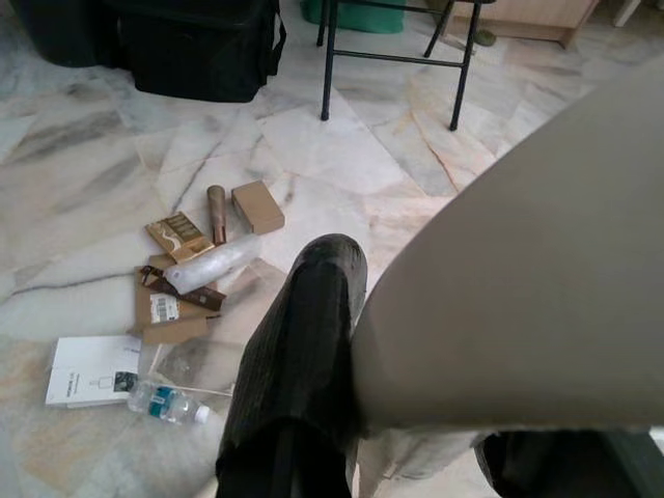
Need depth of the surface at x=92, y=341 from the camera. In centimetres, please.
Depth: 72.1 centimetres.
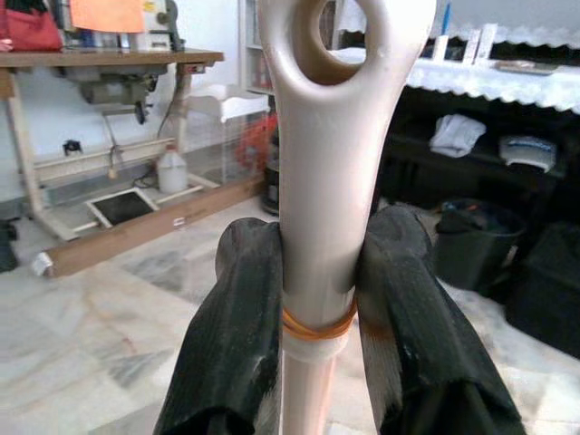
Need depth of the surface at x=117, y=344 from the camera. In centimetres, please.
Depth: 103.1 centimetres.
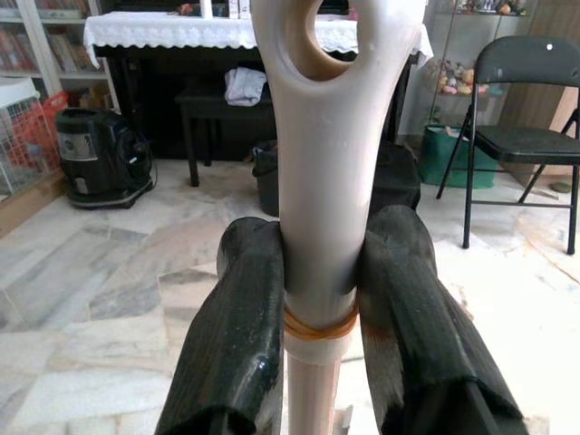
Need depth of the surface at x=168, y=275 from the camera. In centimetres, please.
Depth: 124.9 centimetres.
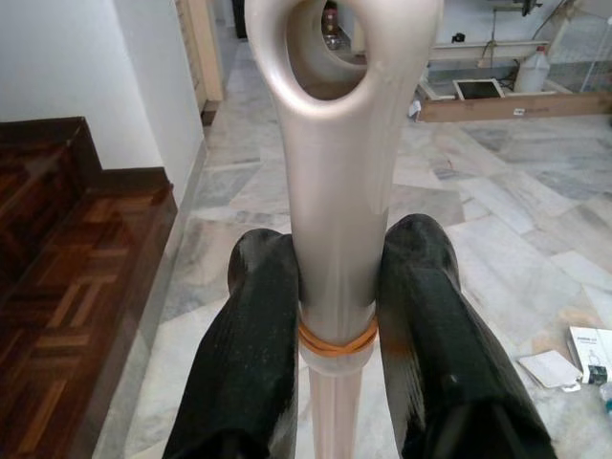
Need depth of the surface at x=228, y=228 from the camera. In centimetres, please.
Depth: 135.6 centimetres.
